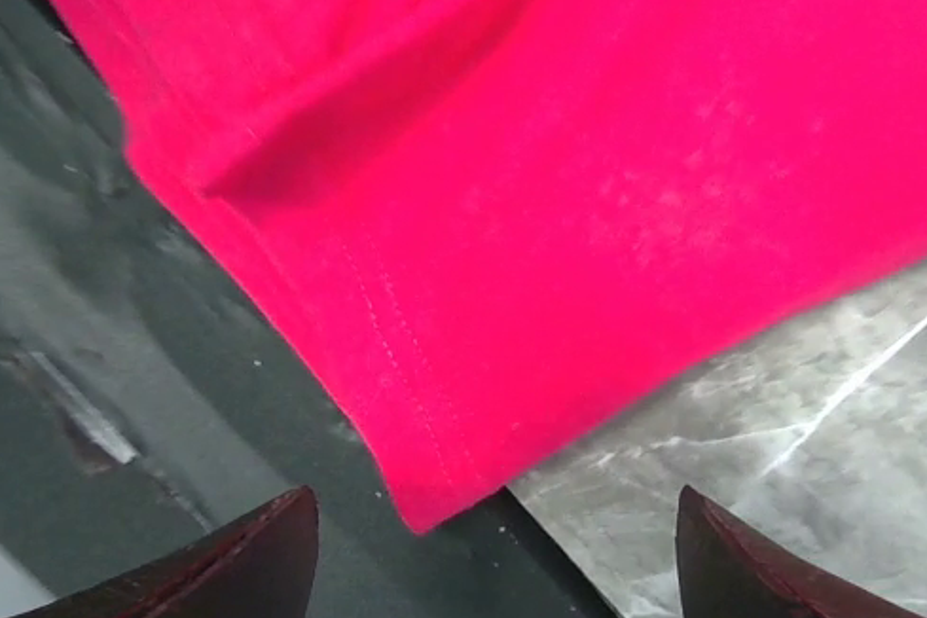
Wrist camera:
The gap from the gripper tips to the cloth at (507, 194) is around 6.6 cm.
